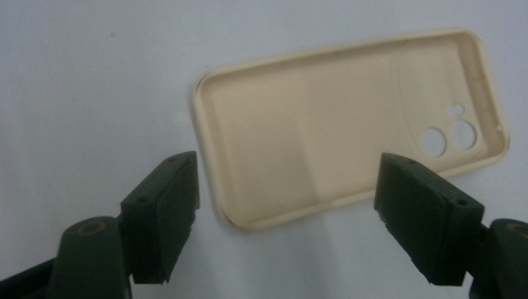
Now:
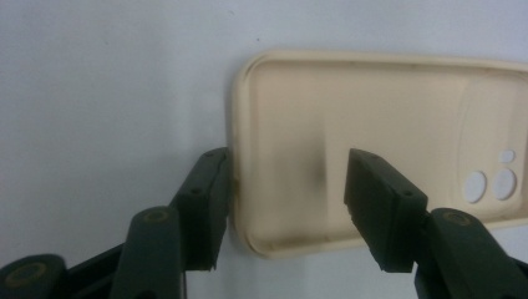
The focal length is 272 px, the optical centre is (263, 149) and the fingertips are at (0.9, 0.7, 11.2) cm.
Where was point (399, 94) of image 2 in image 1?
[332, 79]
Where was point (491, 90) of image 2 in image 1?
[415, 58]
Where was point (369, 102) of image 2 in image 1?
[308, 91]
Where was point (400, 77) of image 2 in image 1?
[328, 66]
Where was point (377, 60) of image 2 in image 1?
[304, 57]
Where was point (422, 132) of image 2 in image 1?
[364, 106]
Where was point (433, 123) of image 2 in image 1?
[372, 97]
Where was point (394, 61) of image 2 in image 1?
[318, 55]
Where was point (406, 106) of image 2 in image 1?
[342, 88]
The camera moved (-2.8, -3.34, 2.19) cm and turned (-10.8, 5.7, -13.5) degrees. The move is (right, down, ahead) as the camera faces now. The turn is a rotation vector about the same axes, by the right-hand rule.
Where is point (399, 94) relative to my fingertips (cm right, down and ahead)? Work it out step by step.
In image 1: (332, 79)
Lens distortion: small
Corrected for the turn = (332, 79) rotated by (10.8, -5.7, 13.5) degrees = (328, 40)
Parallax in x = 328 - 399 = -71 px
Pixels from centre = 328 - 263 = 65 px
Depth = (focal length * move right - pixels from centre * move ahead) / parallax = (272 * (-2.8) - 65 * 2.19) / (-71) = (-761.6 - 142.35) / (-71) = -903.95 / (-71) = 12.7 cm
Right of the camera = (x - centre x) * depth / focal length = (399 - 263) * 12.7 / 272 = 6.3 cm
Down from the camera = (y - centre y) * depth / focal length = (94 - 149) * 12.7 / 272 = -2.6 cm
Offset = (right, down, depth) - fingertips = (6.3, -2.6, 12.7) - (0.9, 0.7, 11.2) = (5.4, -3.3, 1.5) cm
Would closing now pinch that exact spot? no
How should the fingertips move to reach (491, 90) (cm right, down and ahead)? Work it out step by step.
In image 1: (415, 58)
Lens distortion: small
Corrected for the turn = (415, 58) rotated by (10.8, -5.7, 13.5) degrees = (413, 41)
Parallax in x = 413 - 491 = -78 px
Pixels from centre = 413 - 263 = 150 px
Depth = (focal length * move right - pixels from centre * move ahead) / parallax = (272 * (-2.8) - 150 * 2.19) / (-78) = (-761.6 - 328.5) / (-78) = -1090.1 / (-78) = 14.0 cm
Right of the camera: about 11.9 cm
Down from the camera: about -3.1 cm
Offset = (right, down, depth) - fingertips = (11.9, -3.1, 14.0) - (0.9, 0.7, 11.2) = (11.0, -3.8, 2.8) cm
Would closing now pinch that exact spot? no
